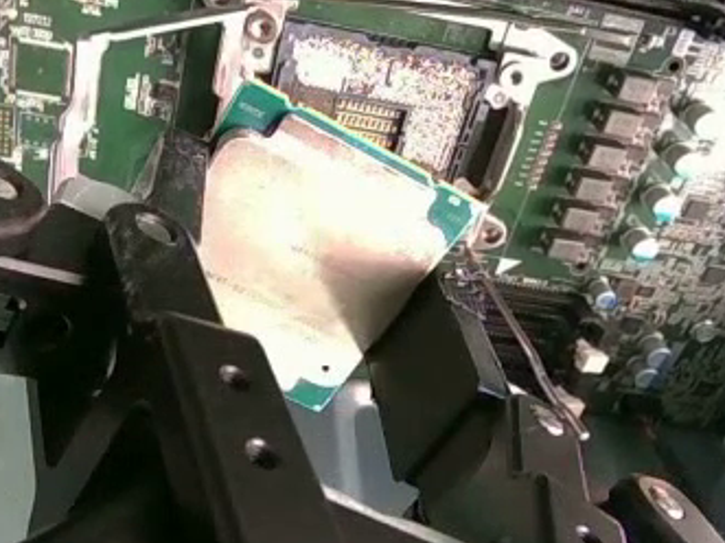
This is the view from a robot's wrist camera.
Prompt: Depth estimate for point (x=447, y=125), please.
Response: 9.9 inches

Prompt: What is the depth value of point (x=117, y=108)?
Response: 9.4 inches

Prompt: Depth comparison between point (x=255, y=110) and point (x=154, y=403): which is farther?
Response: Point (x=255, y=110)

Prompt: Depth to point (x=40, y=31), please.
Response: 8.9 inches

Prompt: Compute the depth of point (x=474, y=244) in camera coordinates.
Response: 10.8 inches

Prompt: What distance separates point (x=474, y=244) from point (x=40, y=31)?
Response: 5.6 inches

